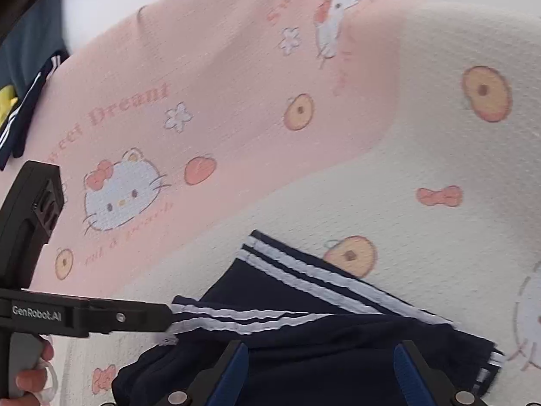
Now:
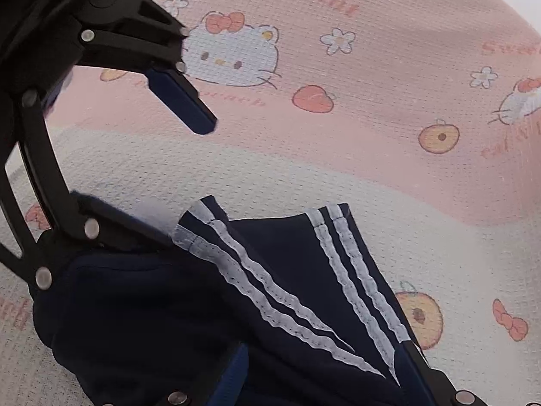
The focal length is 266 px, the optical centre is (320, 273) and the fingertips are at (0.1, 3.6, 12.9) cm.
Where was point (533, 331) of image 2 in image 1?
[465, 187]
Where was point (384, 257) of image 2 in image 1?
[304, 238]
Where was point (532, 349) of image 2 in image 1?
[474, 201]
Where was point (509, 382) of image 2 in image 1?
[468, 242]
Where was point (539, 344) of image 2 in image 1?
[477, 193]
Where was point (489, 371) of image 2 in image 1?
[439, 249]
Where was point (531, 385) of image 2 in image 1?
[493, 228]
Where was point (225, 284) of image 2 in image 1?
[210, 332]
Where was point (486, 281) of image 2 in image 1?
[402, 183]
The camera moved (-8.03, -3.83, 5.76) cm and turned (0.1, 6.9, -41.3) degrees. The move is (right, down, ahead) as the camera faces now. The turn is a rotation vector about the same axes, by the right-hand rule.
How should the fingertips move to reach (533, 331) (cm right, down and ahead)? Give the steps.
In image 1: (465, 187)
Lens distortion: too large to triangulate
Depth ~ 22.1 cm
Right of the camera ~ 23.7 cm
Down from the camera ~ 6.5 cm
Offset = (right, down, depth) - fingertips = (23.7, 6.5, 22.1) - (0.1, 3.6, 12.9) = (23.6, 2.9, 9.2) cm
If I closed now, would that point be between the fingertips? no
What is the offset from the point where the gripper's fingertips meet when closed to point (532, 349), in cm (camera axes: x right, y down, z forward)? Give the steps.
In image 1: (474, 201)
Lens distortion: too large to triangulate
Depth ~ 21.4 cm
Right of the camera ~ 23.2 cm
Down from the camera ~ 8.4 cm
Offset = (right, down, depth) - fingertips = (23.2, 8.4, 21.4) - (0.1, 3.6, 12.9) = (23.1, 4.8, 8.5) cm
If I closed now, would that point be between the fingertips? no
